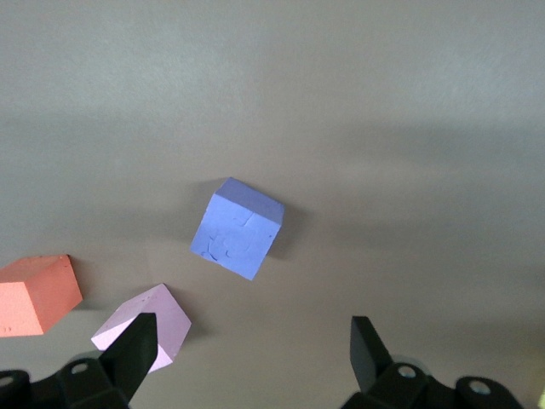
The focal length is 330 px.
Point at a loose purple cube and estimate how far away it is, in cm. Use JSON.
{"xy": [237, 228], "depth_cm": 27.8}
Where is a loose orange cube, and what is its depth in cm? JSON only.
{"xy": [38, 294], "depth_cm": 32.2}
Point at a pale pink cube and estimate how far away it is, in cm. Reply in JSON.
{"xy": [169, 320], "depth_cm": 34.7}
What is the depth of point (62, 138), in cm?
32.5
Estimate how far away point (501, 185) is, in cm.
31.2
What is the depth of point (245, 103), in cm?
30.5
